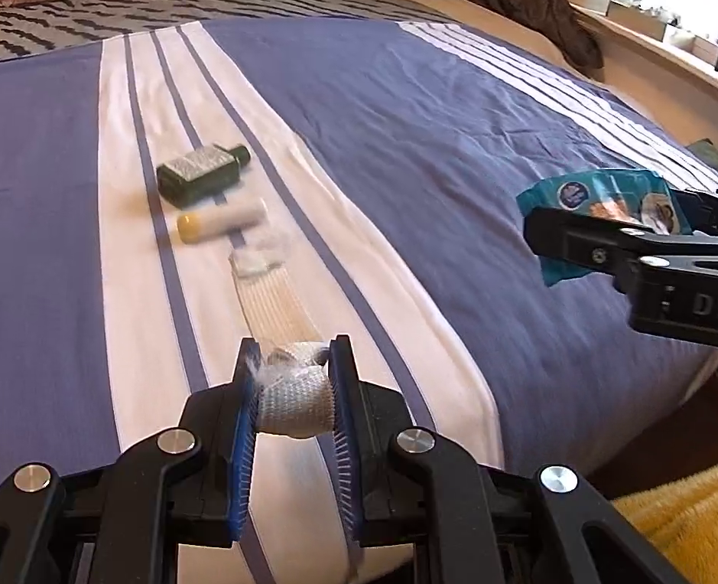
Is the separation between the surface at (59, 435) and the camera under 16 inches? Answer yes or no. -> yes
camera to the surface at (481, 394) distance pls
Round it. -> 10 inches
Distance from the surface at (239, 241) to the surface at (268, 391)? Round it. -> 9 inches
